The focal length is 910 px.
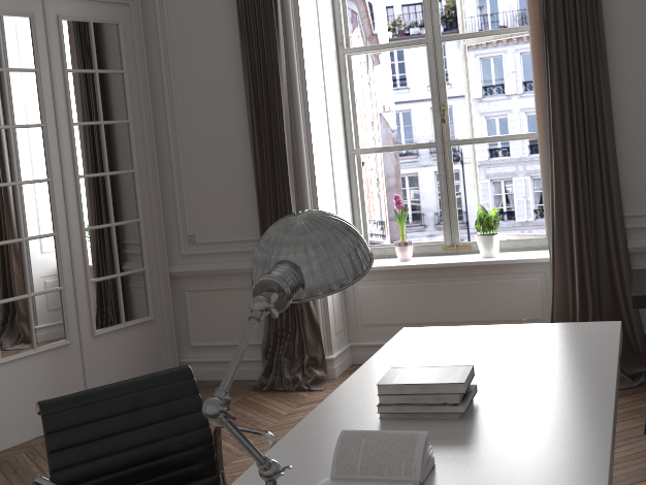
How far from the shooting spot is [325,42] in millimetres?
6346

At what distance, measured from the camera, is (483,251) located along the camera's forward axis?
6.17 m

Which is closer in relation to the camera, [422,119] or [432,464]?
[432,464]

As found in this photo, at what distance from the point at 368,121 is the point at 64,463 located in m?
7.14

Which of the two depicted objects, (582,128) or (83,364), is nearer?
(582,128)

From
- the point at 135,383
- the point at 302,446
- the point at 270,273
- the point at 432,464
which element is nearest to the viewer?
the point at 270,273

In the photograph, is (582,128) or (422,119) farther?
(422,119)

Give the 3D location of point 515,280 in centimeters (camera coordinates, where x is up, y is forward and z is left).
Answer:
(-25, 605, -128)

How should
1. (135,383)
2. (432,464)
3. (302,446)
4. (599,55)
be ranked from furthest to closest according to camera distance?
1. (599,55)
2. (135,383)
3. (302,446)
4. (432,464)

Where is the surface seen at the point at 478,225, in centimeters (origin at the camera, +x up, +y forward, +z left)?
(12, 615, -105)

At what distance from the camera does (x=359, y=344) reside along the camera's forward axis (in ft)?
21.2

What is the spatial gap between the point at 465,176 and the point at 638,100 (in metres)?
3.97

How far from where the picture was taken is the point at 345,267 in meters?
1.55

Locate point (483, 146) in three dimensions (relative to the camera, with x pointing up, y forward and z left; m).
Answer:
(0.98, 9.17, -1.63)

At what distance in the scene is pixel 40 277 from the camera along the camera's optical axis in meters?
5.56

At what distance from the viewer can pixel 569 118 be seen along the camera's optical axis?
17.6 ft

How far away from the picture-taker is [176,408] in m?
2.79

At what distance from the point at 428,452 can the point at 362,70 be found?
7.46 metres

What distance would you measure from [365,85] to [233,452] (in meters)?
5.30

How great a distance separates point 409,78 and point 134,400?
7.03 meters

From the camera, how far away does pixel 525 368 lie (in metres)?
3.06

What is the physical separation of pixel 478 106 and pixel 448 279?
3.42m

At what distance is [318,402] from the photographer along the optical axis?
563cm
